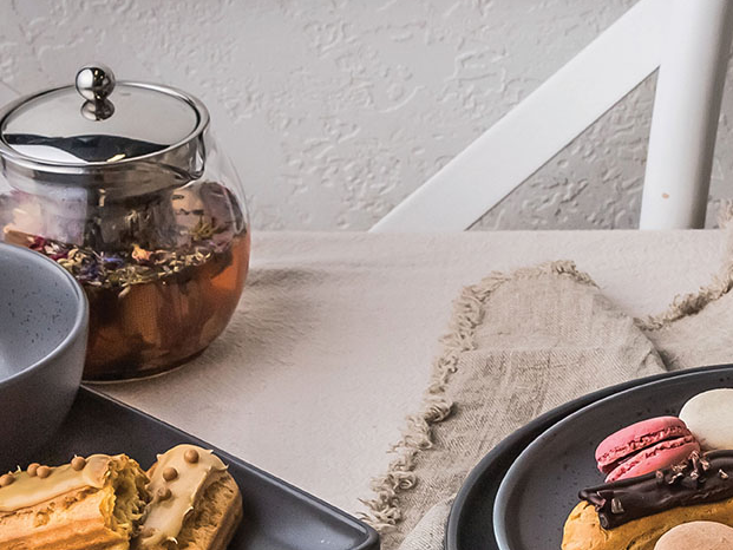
Q1. Figure out whether the glass teapot or the broken eclair piece seen at (46, 516) is nearer the camera.
A1. The broken eclair piece is closest.

Q2. Checking: how far is the chocolate-topped eclair seen at (660, 508) from my camera right now?
A2. Maybe 77.3 centimeters.

Q3. is the spot at (180, 519) nearer to camera compared to the spot at (473, 429)
Answer yes or no.
A3. yes

Q4. I'd like the distance from the camera to the teapot lid.
A4. The teapot lid sits about 95.8 centimeters away.

